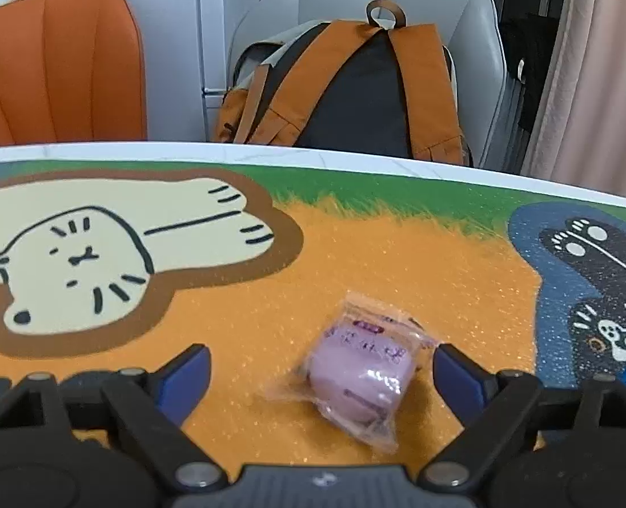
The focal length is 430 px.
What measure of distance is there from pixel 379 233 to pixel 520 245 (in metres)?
0.091

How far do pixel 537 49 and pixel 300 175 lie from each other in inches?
56.00

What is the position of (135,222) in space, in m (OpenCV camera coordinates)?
(-0.112, -0.020, 0.252)

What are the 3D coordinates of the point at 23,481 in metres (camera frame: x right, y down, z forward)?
(-0.046, 0.036, 0.049)

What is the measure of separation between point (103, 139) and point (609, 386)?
3.043 ft

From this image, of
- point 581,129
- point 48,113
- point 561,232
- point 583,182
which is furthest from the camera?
point 583,182

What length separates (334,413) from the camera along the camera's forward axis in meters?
0.139

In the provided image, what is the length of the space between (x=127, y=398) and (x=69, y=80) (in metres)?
0.899

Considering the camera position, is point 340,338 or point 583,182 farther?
point 583,182

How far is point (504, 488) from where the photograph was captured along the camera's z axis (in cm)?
5.3

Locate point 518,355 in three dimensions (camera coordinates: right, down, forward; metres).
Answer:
(0.096, 0.048, 0.179)

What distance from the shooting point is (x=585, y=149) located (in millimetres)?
1295

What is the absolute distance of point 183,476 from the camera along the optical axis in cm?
5.9

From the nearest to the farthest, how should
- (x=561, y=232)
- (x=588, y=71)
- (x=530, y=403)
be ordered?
(x=530, y=403) → (x=561, y=232) → (x=588, y=71)

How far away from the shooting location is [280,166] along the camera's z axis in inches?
12.22

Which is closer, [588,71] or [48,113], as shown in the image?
[48,113]

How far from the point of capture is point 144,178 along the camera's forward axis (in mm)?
295

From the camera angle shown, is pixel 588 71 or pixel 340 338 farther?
pixel 588 71

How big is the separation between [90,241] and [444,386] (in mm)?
212

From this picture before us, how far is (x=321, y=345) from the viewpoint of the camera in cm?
14.8

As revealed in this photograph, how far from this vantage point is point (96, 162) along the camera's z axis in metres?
0.314

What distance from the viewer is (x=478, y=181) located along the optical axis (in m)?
0.306

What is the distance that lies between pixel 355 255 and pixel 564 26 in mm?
1398
